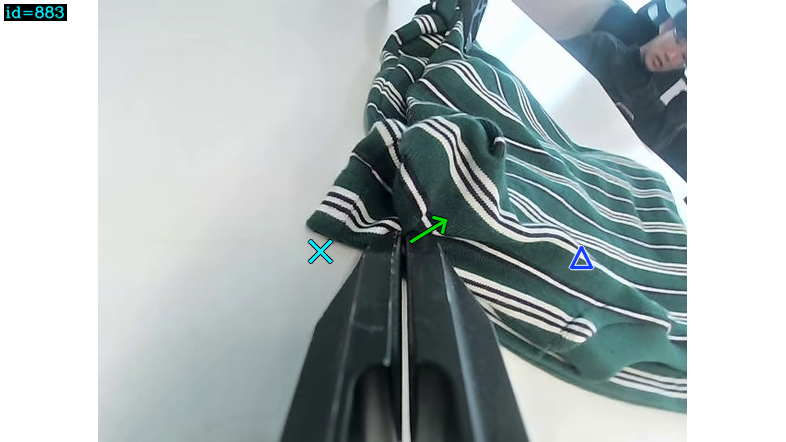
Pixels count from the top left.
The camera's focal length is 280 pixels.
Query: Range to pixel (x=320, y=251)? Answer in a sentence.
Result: Pixel (x=320, y=251) sits about 9.5 cm away.
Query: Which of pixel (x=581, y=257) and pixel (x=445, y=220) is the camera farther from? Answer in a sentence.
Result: Pixel (x=581, y=257) is further away.
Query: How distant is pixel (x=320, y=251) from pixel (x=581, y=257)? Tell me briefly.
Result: ~11.1 cm
